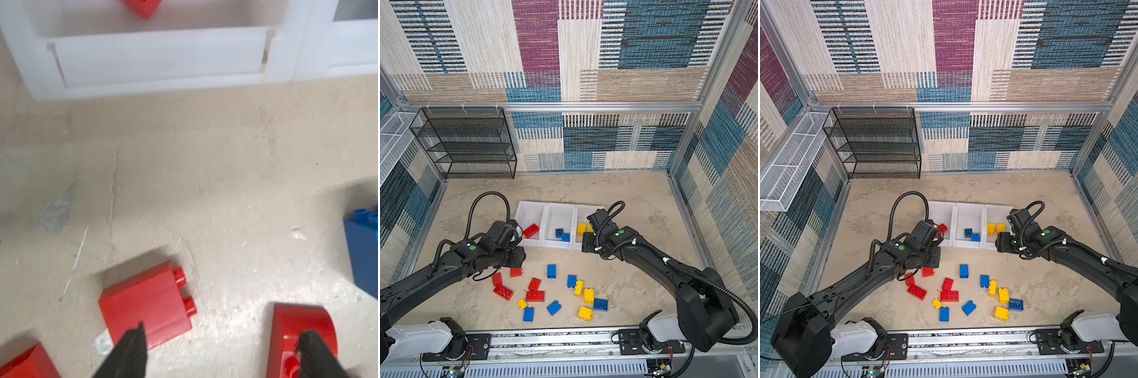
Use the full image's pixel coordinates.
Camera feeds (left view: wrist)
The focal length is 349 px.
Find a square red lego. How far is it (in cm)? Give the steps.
Location: (153, 304)
Endpoints: (107, 328), (182, 294)
Span in the image = sqrt((182 - 107)**2 + (328 - 294)**2) = 82 px
Actual span ~ 3.9 cm
Distance from the camera = focal length * actual span / span in the image = 349 * 3.9 / 82 = 16.6 cm
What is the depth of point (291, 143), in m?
0.203
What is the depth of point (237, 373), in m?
0.196
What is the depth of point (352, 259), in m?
0.204
